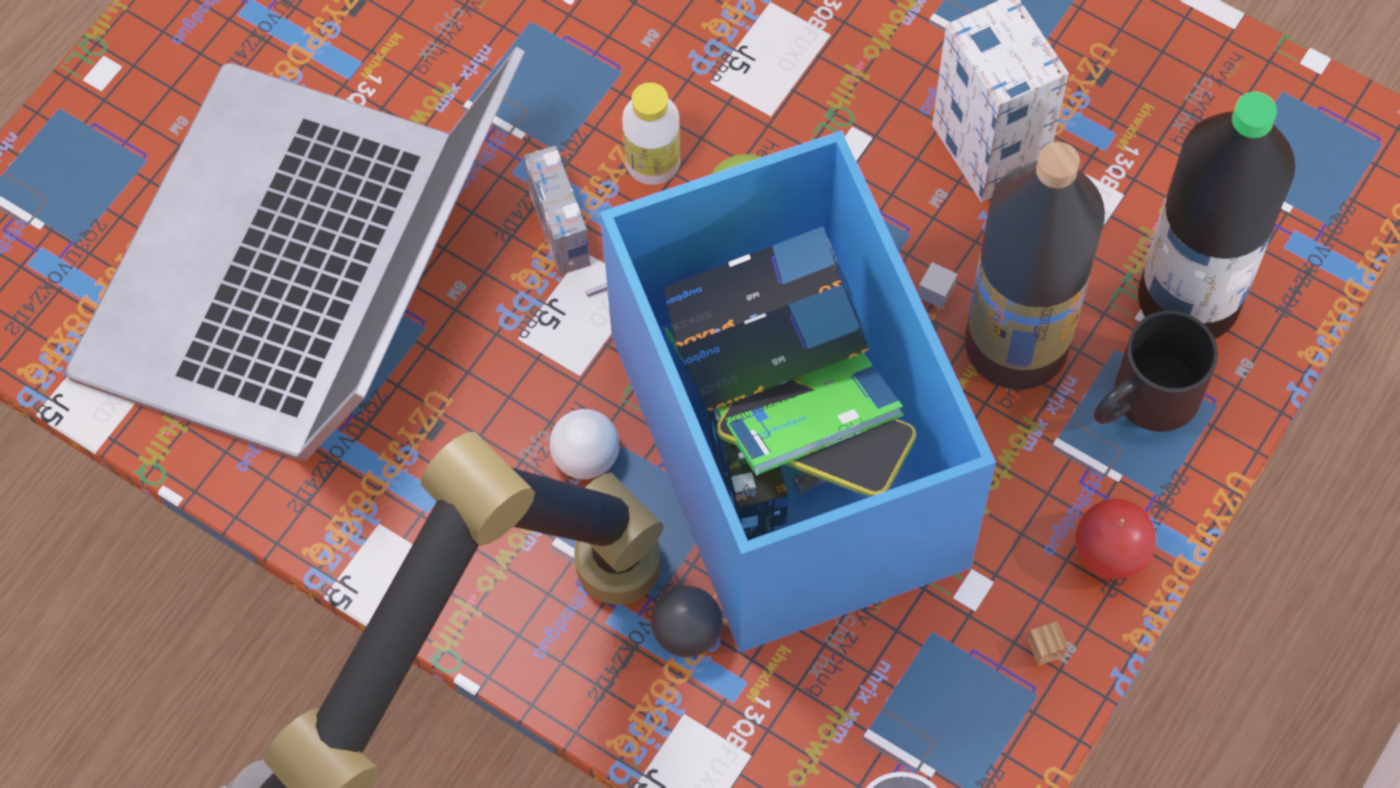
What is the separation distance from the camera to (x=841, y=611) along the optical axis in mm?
2136

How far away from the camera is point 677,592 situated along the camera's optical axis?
2101mm

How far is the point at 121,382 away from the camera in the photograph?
222.3cm

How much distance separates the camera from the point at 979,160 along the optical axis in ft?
7.398

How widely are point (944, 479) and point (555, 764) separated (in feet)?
3.360

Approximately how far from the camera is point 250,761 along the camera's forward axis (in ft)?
9.412

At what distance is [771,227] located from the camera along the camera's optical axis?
216.3cm

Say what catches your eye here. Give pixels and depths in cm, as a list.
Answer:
- mug [1162,373]: 222.7 cm
- cube [937,285]: 224.0 cm

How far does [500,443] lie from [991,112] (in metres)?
0.486

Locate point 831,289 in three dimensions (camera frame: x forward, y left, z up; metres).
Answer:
(2.007, -0.099, 0.078)

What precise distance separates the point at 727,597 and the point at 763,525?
2.97 inches

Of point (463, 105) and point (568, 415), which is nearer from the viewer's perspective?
point (568, 415)

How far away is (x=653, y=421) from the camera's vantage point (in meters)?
2.169

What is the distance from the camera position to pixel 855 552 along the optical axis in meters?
2.022

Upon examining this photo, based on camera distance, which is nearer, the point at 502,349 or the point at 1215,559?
the point at 502,349

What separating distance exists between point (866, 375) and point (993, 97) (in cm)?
26.2

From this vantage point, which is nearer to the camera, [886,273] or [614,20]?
[886,273]

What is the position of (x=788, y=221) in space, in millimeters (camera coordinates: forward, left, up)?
(2165, -72, 140)
